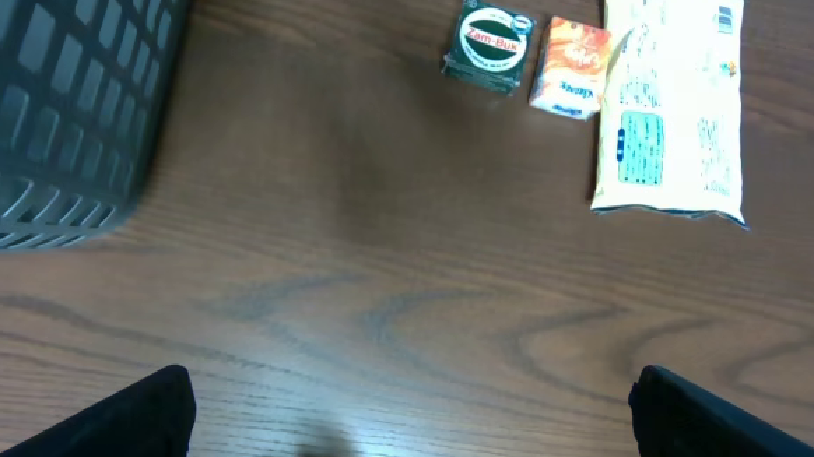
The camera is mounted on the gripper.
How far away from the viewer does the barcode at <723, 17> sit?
~0.377 m
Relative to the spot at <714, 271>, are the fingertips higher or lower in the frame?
lower
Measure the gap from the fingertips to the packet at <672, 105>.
~0.368 m
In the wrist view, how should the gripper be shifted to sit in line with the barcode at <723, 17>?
0.264 m right, then 0.069 m up
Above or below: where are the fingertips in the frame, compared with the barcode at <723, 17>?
below
